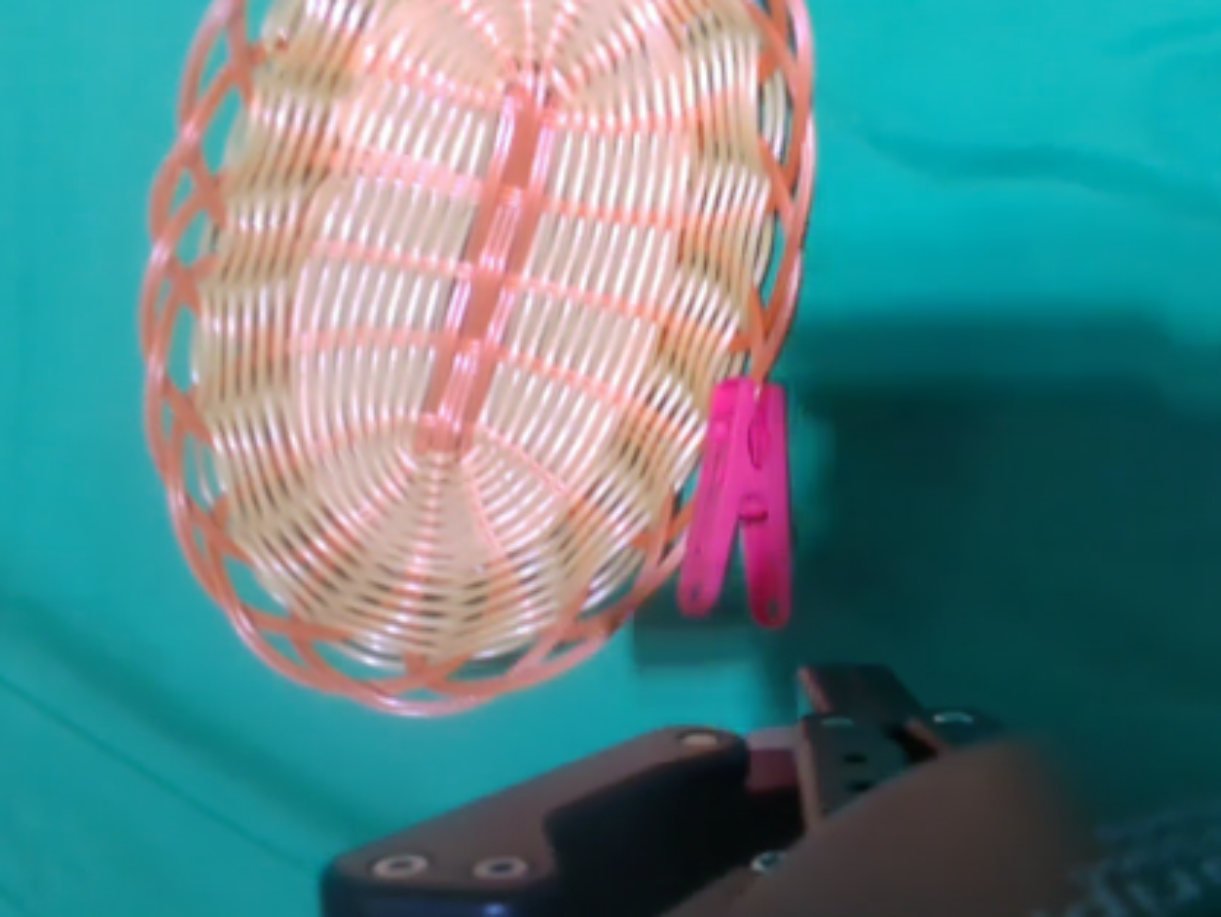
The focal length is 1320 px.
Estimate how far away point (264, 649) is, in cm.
32.2
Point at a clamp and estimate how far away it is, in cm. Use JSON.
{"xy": [737, 503], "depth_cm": 30.2}
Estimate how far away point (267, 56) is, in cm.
31.3
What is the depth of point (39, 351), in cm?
35.9
